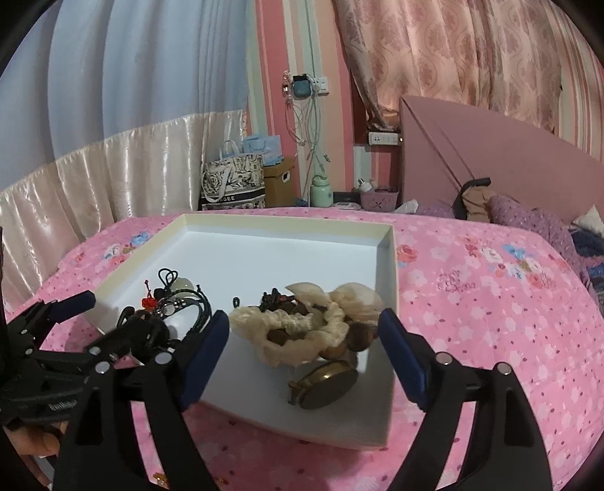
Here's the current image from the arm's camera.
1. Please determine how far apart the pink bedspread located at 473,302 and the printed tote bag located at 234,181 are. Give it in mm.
approx 826 mm
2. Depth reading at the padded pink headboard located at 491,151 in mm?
The camera is 789 mm from the padded pink headboard located at 491,151.
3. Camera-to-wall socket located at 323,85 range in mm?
It's roughly 922 mm from the lens.
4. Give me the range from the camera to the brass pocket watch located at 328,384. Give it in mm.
About 121 mm from the camera.
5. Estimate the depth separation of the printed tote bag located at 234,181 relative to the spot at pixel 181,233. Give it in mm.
Estimated 472 mm.
